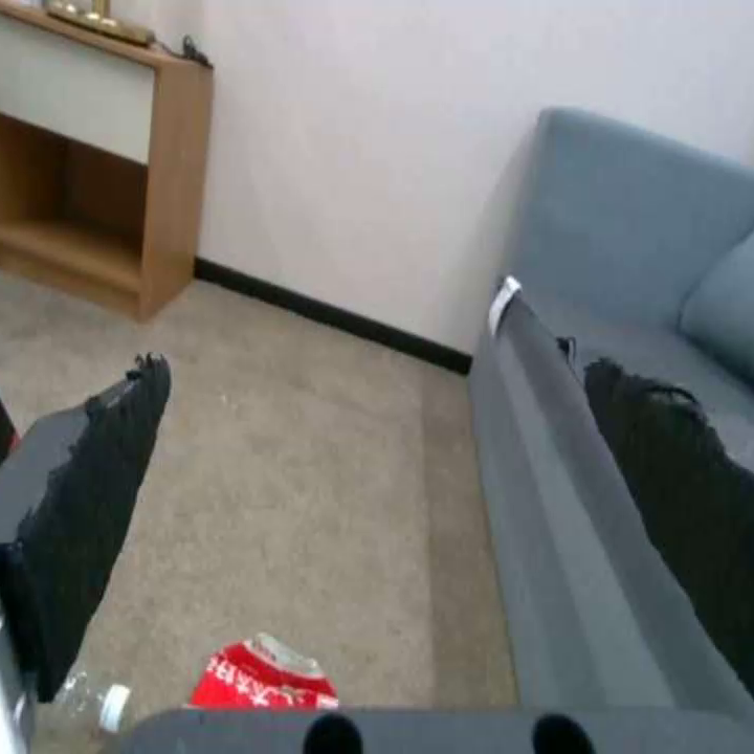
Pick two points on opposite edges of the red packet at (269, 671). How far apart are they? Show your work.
Actual size ≈ 13.1 cm
Edge pixels: (204, 671), (320, 671)
Size in the image = 320 − 204 = 116 px
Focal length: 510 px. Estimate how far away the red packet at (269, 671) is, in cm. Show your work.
Distance from the camera = focal length × actual size / size in the image = 510 × 13.1 / 116 = 57.6 cm
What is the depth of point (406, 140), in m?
1.322
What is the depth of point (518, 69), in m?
1.240
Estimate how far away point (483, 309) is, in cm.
141.8
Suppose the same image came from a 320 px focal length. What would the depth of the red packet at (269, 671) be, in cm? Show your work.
Distance from the camera = focal length × actual size / size in the image = 320 × 13.1 / 116 = 36.1 cm
